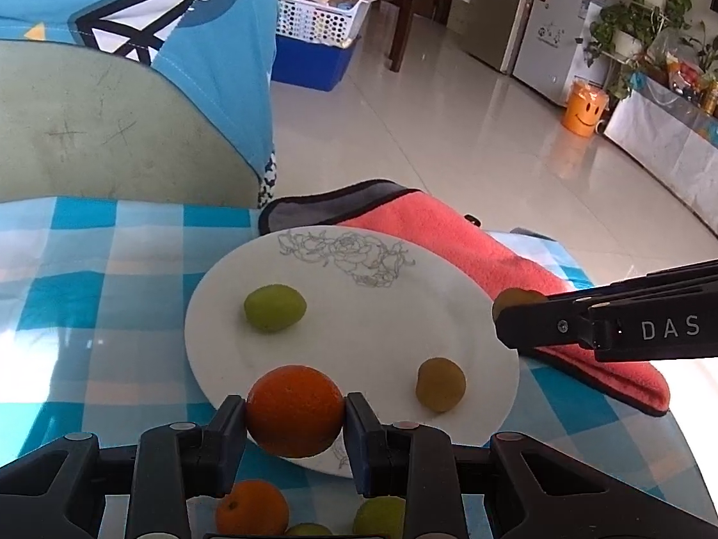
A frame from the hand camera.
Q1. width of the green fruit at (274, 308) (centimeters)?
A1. ~3.5 cm.

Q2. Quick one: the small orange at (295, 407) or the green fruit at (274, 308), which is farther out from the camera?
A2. The green fruit.

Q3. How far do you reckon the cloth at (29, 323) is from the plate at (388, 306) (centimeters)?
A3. ~23.8 cm.

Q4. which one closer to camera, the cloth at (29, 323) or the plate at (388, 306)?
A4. The cloth.

